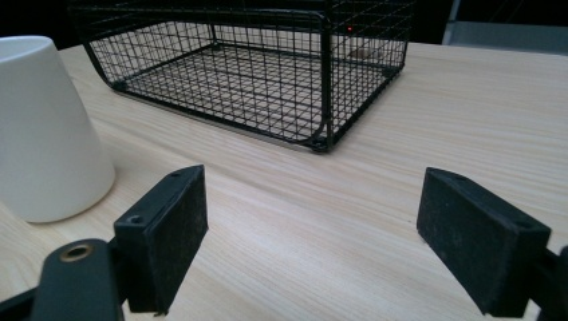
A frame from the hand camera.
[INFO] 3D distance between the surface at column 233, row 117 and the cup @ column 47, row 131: 16 centimeters
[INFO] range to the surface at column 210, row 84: 37 centimeters
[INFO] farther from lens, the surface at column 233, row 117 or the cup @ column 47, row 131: the surface at column 233, row 117
